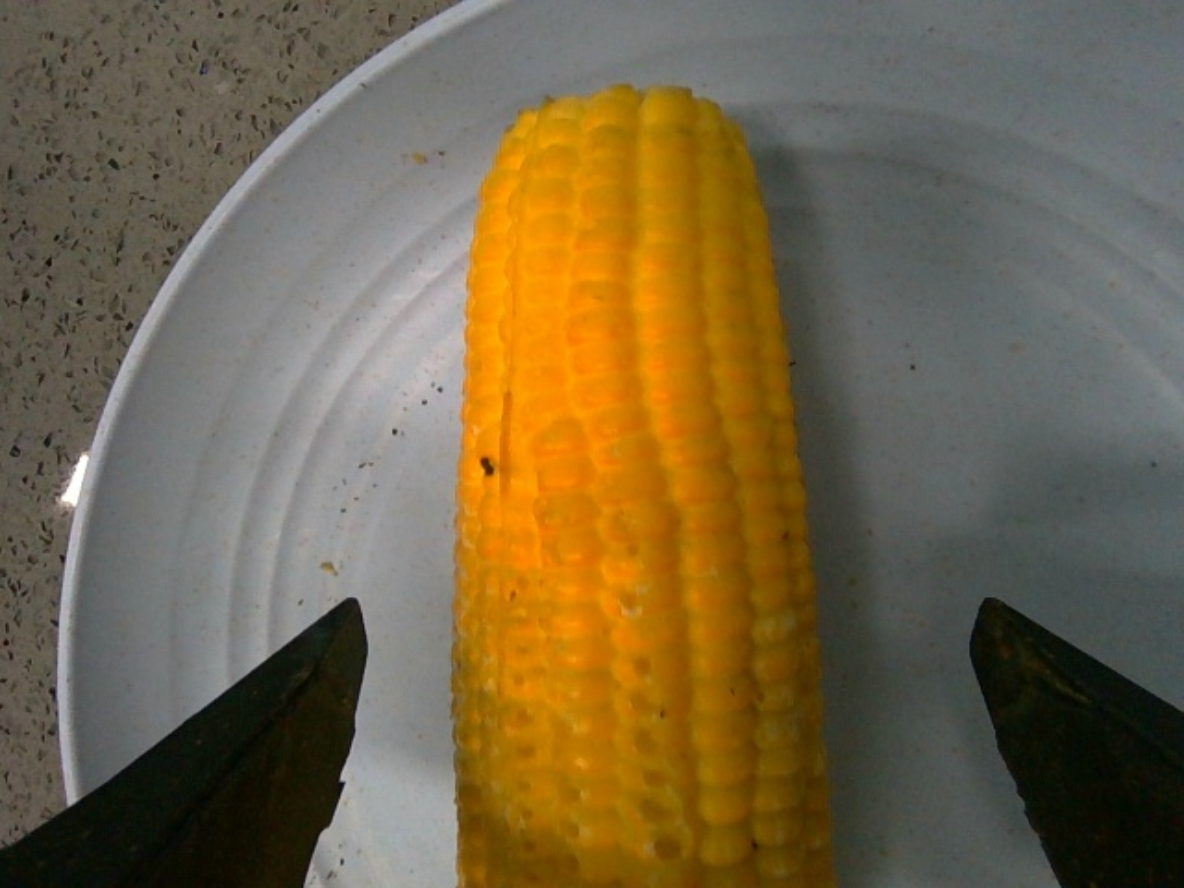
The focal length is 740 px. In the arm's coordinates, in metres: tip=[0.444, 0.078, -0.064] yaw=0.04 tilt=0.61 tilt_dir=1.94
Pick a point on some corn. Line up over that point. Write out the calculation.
Corn: at (637, 481)
Spot straight below the gripper: (650, 618)
Error right in the picture: about 0.001 m
Error up in the picture: about 0.019 m
Picture right, in the arm's axes = (cos(yaw), sin(yaw)) = (cos(0.04), sin(0.04)) = (0.999, 0.040)
Picture up, in the arm's axes = (-sin(yaw), cos(yaw)) = (-0.040, 0.999)
Move = error right * picture right + error up * picture up = 0.001 * (0.999, 0.040) + 0.019 * (-0.040, 0.999) = (0.000, 0.019) m
Goal = tip + move = (0.444, 0.078) + (0.000, 0.019) = (0.444, 0.097) m
Distance to move = sqrt(0.000^2 + 0.019^2) = 0.019 m
Lined up before moving (within 0.02 m)? 0.019 < 0.02, so yes
